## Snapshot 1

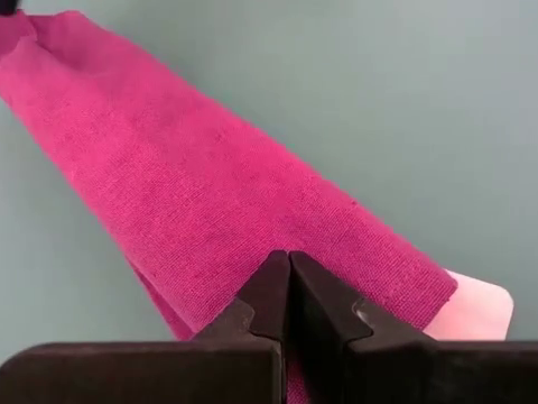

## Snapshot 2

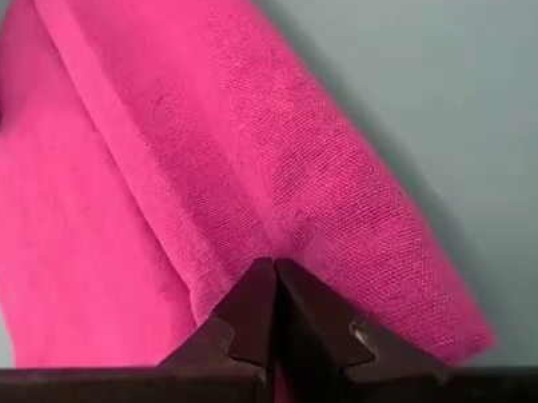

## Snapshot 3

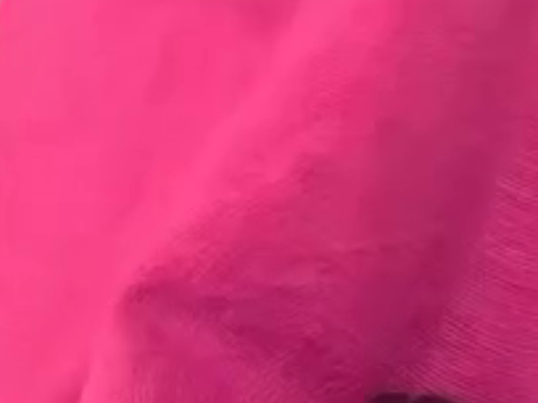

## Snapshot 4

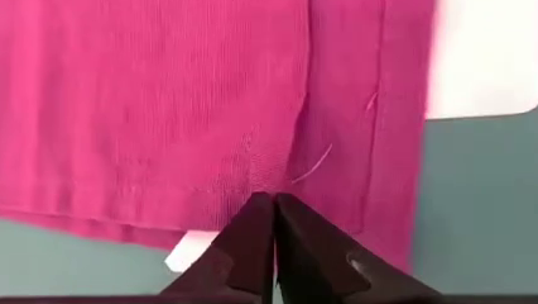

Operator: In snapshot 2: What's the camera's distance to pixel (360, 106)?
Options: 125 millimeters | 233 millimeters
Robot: 125 millimeters
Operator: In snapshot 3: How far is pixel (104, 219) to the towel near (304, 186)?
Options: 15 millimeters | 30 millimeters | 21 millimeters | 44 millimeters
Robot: 44 millimeters
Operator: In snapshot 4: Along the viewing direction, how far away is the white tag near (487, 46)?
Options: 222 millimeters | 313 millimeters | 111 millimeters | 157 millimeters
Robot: 111 millimeters
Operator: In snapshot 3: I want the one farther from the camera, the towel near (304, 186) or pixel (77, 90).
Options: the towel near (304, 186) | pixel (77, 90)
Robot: pixel (77, 90)
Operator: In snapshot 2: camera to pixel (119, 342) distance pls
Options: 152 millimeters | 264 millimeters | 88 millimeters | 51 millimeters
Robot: 152 millimeters
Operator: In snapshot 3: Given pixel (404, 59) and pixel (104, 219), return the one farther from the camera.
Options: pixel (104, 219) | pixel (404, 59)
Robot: pixel (104, 219)
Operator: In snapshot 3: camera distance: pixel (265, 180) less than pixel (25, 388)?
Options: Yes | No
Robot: Yes
